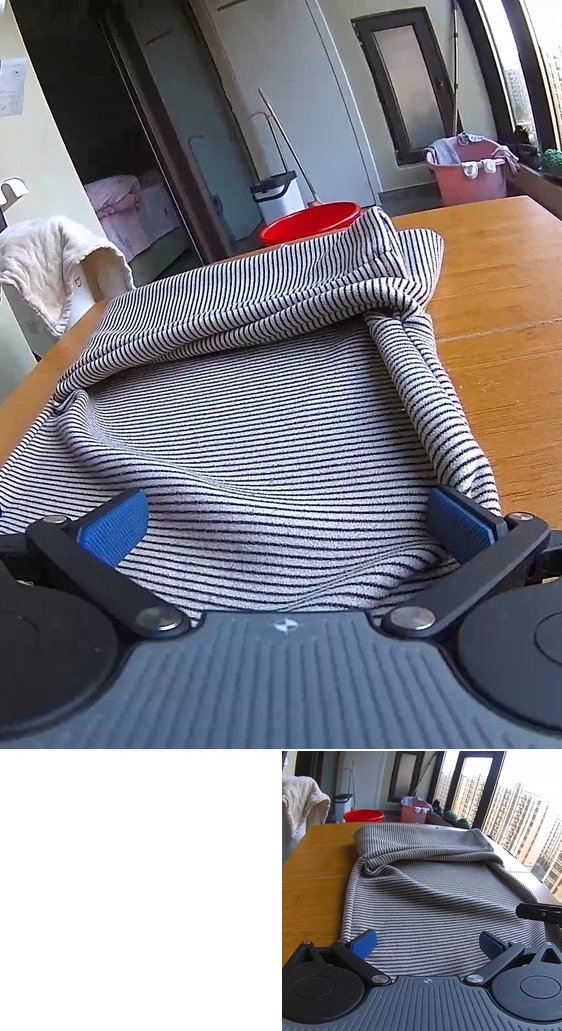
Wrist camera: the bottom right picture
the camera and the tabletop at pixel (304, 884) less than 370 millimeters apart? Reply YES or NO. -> YES
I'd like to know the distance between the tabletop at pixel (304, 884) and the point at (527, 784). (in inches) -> 58.2 inches
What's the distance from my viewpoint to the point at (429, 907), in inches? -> 7.8 inches
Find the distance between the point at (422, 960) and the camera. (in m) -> 0.143 meters
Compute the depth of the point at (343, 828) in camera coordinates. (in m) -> 0.361 meters
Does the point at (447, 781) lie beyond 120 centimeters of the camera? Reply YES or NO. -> YES
